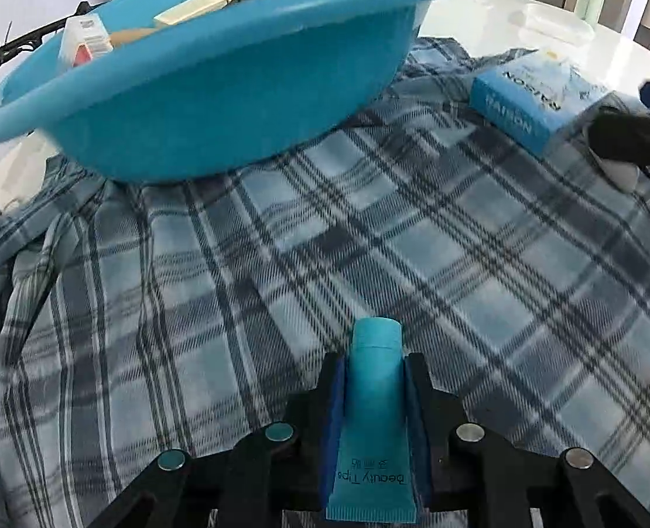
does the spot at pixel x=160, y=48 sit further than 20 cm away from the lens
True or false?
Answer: false
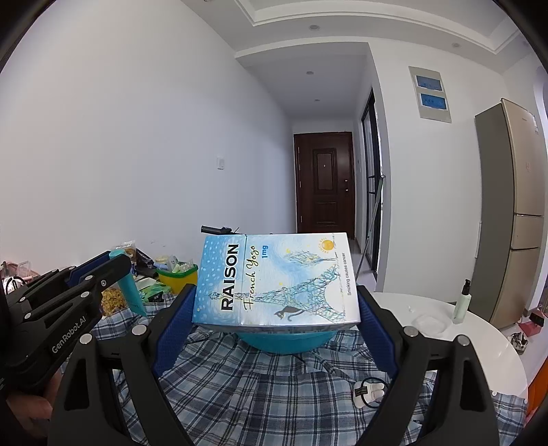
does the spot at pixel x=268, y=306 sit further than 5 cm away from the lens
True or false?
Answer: true
